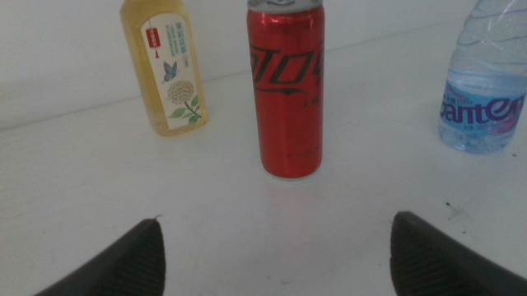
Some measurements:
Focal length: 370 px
Q1. Fingertips to the red can seen at (286, 91), what's the distance? Roughly is fine. Don't use digits.
A1. Seven inches

